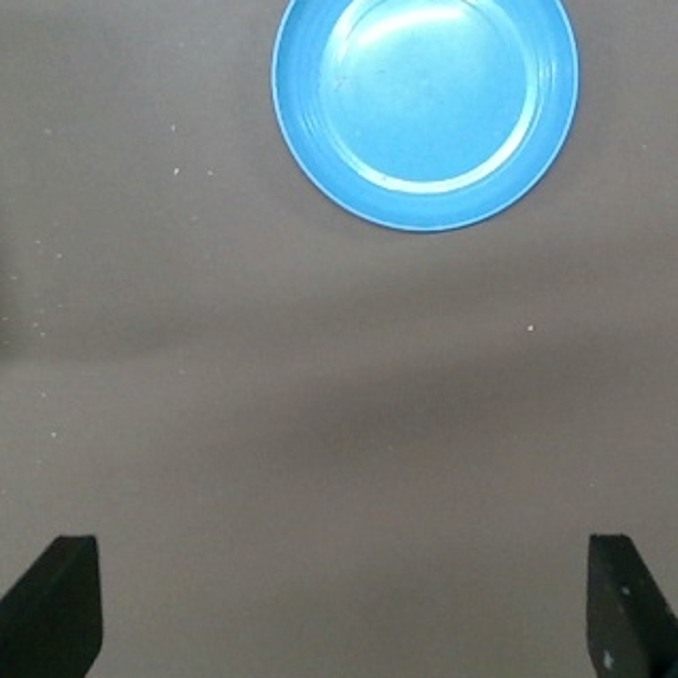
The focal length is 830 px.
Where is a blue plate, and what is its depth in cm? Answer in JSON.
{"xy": [427, 47], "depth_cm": 55.0}
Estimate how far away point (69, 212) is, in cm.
57.2
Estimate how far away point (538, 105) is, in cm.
55.3
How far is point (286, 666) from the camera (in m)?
0.635
